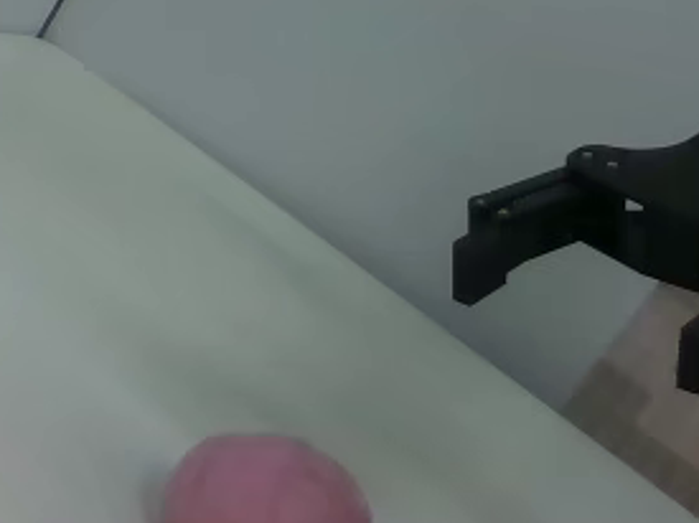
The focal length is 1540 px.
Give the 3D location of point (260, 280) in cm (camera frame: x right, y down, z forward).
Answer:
(-4.8, 1.0, 84.1)

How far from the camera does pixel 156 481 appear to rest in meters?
0.554

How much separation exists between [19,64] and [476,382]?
33.5 centimetres

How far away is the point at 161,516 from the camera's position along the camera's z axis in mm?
533

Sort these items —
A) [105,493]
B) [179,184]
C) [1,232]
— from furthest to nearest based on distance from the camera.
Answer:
[179,184] > [1,232] > [105,493]

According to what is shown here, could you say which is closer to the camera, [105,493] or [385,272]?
[105,493]

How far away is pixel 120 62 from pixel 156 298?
13.93 inches

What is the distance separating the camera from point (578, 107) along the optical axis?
3.177 ft

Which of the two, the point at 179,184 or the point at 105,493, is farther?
the point at 179,184

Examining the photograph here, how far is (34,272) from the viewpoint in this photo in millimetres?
654

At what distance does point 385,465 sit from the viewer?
2.314 feet

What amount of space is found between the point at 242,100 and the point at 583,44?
219 millimetres

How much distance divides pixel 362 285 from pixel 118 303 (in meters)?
0.294

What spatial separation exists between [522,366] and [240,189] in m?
0.212

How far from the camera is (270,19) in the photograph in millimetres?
1006

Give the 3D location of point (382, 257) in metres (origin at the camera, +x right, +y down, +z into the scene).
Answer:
(0.021, -0.002, 1.008)

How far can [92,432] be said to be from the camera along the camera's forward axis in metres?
0.558

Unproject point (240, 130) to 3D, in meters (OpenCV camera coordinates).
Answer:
(-0.072, -0.087, 1.018)

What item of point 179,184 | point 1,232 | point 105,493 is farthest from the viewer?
point 179,184

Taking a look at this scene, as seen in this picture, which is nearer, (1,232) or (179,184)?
(1,232)

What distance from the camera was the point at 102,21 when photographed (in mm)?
1031

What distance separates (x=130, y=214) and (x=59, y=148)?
0.062 m

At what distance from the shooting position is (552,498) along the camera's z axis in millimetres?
807
